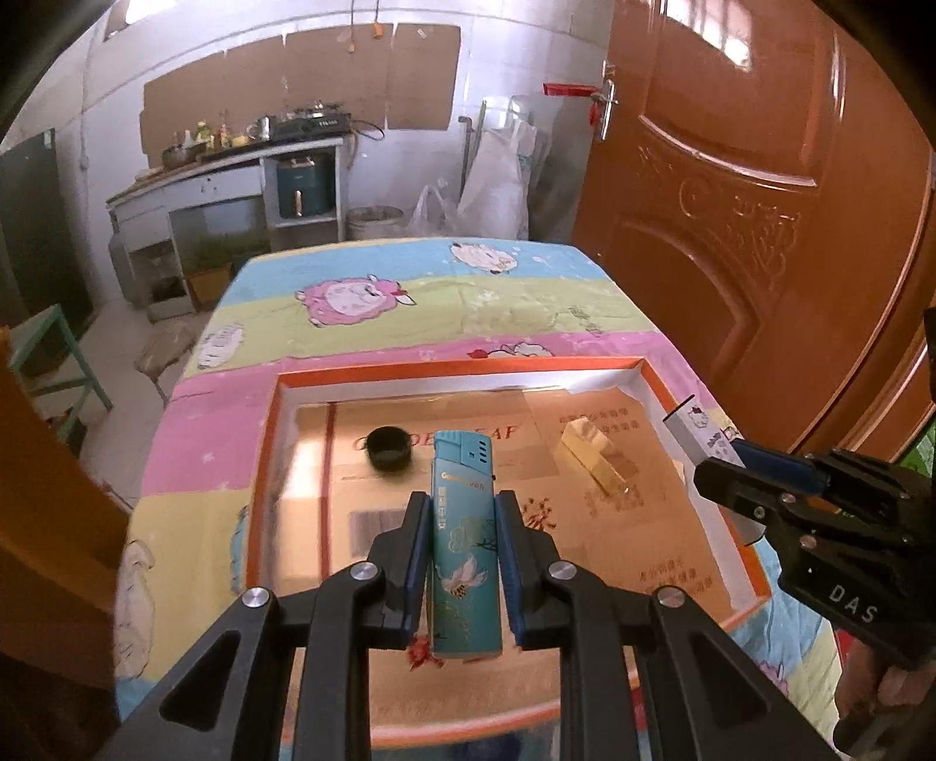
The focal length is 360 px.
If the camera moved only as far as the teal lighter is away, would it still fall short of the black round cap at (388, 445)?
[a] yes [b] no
[a]
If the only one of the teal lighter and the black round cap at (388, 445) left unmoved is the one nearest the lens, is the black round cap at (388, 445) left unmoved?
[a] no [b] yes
[a]
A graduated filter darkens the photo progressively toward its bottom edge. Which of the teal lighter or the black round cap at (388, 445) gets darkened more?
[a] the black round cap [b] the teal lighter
[b]
